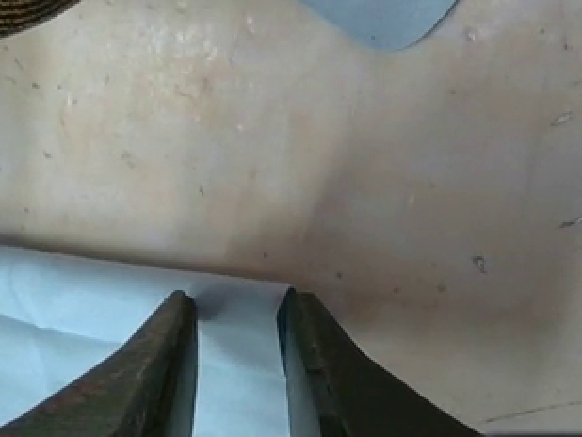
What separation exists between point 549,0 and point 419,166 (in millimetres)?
35

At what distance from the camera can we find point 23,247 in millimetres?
180

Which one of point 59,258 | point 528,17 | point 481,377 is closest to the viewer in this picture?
point 528,17

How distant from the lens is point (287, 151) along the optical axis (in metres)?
0.144

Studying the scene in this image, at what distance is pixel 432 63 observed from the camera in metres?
0.128

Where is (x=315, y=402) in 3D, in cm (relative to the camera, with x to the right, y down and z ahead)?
(0.3, 2.3, 9.2)

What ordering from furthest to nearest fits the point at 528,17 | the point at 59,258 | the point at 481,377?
the point at 59,258, the point at 481,377, the point at 528,17

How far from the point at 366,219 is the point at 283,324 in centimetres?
2.6

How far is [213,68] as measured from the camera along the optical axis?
0.145m

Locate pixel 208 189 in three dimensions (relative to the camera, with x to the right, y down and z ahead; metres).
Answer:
(-0.017, -0.006, 0.154)

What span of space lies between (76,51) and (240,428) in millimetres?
91

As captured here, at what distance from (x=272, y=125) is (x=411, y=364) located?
0.054 meters

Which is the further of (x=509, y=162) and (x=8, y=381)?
(x=8, y=381)

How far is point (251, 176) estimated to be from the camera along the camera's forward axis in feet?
0.487

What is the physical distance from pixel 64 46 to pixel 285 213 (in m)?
0.061

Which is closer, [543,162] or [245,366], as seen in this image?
[543,162]

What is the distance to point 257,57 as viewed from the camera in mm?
141

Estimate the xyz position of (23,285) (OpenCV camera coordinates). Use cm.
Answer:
(-6.4, 1.6, 17.4)

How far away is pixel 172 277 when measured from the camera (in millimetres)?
161

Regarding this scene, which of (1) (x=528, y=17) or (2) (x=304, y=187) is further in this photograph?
(2) (x=304, y=187)

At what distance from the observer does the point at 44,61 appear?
0.162 m

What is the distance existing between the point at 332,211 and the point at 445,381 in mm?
39

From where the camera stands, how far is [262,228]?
0.151m
